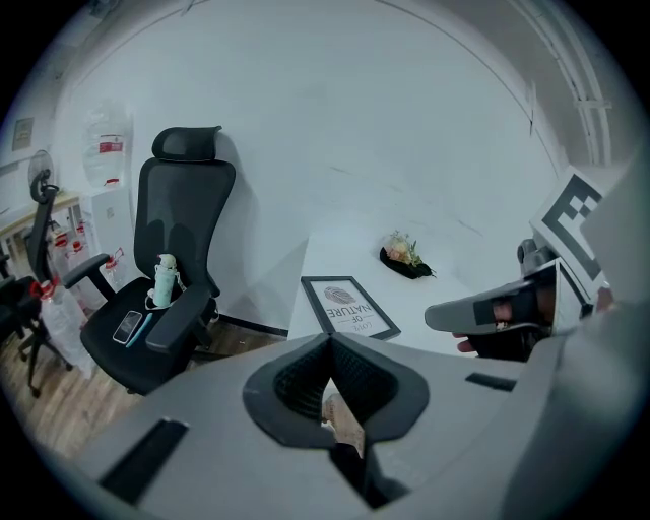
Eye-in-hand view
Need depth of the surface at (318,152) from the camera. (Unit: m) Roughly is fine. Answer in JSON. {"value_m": 0.56}
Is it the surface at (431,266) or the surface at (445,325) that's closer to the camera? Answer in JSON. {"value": "surface at (445,325)"}
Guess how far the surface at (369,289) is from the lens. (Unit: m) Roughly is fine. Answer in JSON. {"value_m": 0.43}
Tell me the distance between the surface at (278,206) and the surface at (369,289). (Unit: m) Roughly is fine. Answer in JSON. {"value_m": 0.51}
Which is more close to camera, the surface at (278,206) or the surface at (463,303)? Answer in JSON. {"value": "surface at (463,303)"}
